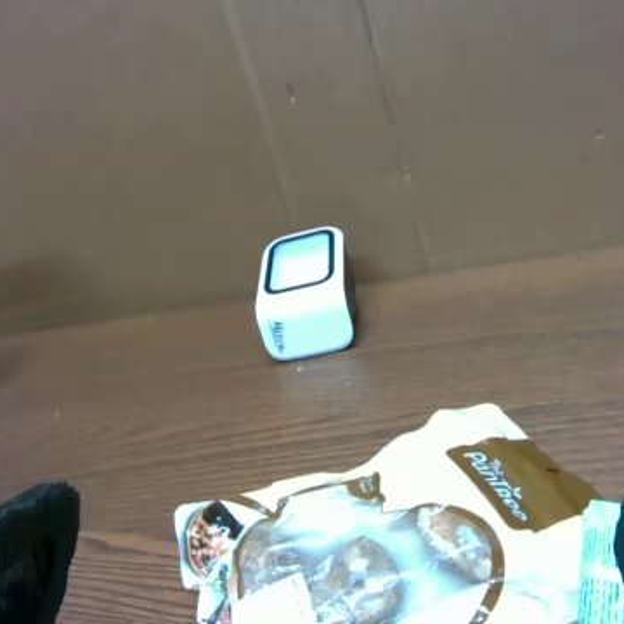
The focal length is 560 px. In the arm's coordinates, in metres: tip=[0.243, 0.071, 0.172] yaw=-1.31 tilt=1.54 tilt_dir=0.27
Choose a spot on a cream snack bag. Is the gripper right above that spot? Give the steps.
Cream snack bag: at (390, 527)
Spot straight below the gripper: below the image
Offset right in the image ≈ -0.026 m
Offset up in the image ≈ 0.149 m
Image right, in the arm's axes = (cos(yaw), sin(yaw)) = (cos(-1.31), sin(-1.31)) = (0.258, -0.966)
Image up, in the arm's axes = (-sin(yaw), cos(yaw)) = (0.966, 0.258)
Move = offset right × image right + offset up × image up = -0.026 × (0.258, -0.966) + 0.149 × (0.966, 0.258) = (0.137, 0.064) m
Goal = tip + move = (0.243, 0.071) + (0.137, 0.064) = (0.380, 0.135) m
Distance to move = √(0.137² + 0.064²) = 0.151 m
Lined up (within 0.02 m)? 0.151 ≥ 0.02, so no
